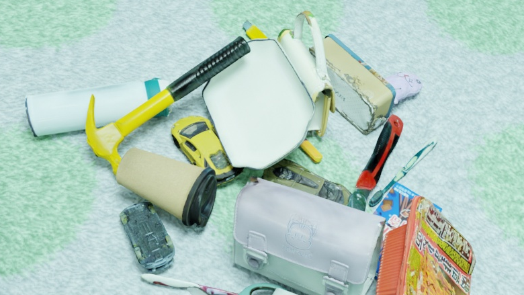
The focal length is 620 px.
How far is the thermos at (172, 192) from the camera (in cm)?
91.1
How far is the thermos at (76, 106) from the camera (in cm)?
100.5
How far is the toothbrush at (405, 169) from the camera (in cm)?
101.3
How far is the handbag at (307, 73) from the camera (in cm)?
100.2
